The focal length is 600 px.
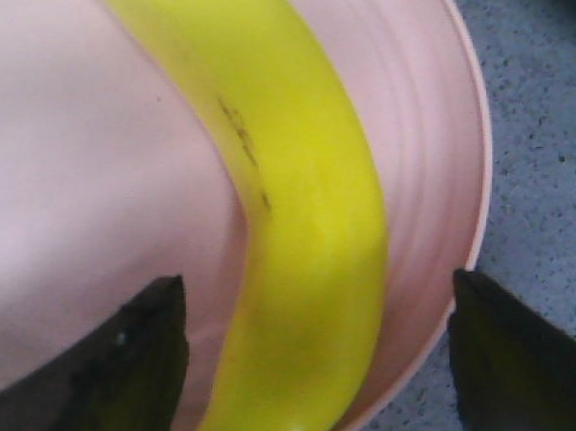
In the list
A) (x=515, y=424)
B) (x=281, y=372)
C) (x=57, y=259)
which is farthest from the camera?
(x=57, y=259)

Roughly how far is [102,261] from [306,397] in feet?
0.233

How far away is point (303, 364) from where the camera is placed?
5.58 inches

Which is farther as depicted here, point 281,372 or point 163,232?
point 163,232

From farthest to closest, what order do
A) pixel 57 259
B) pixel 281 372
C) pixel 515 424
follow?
pixel 57 259
pixel 281 372
pixel 515 424

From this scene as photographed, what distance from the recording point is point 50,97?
17.6 centimetres

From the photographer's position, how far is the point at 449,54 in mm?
191

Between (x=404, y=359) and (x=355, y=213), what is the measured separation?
48 mm

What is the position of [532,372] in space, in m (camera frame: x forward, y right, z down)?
(0.080, 0.032, 0.021)

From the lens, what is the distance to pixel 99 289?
6.77 inches

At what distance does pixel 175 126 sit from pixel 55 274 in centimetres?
5.4

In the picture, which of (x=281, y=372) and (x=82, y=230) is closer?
(x=281, y=372)

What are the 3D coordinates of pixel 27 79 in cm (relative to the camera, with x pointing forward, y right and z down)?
(17.5, -7.5, -3.9)

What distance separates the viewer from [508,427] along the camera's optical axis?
0.294 ft

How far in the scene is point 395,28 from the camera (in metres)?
0.197

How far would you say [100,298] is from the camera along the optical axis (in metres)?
0.172

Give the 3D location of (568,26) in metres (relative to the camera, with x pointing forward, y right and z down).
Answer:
(0.229, 0.111, -0.075)

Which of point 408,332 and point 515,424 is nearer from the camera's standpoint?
point 515,424

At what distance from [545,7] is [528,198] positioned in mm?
78

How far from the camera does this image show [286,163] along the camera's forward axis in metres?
0.143

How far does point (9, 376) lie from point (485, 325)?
0.396ft

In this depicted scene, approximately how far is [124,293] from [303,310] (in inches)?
2.29

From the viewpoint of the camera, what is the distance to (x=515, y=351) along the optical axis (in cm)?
8.5
